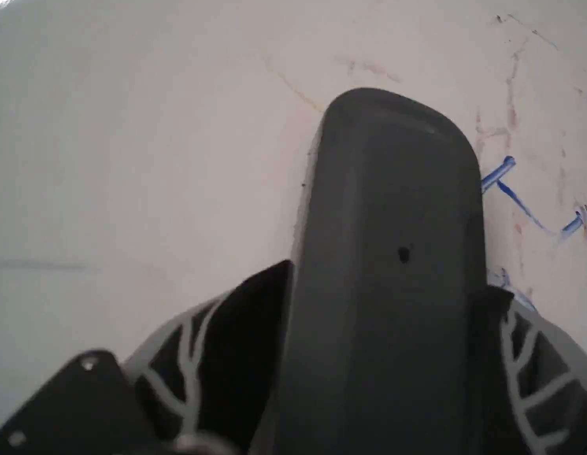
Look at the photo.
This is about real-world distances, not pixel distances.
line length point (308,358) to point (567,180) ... 6.1 inches
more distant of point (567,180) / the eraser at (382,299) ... Point (567,180)
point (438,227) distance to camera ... 4.1 inches
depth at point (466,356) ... 3.8 inches
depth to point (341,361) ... 3.4 inches
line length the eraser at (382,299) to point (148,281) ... 2.5 inches
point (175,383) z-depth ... 3.0 inches
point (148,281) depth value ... 4.2 inches
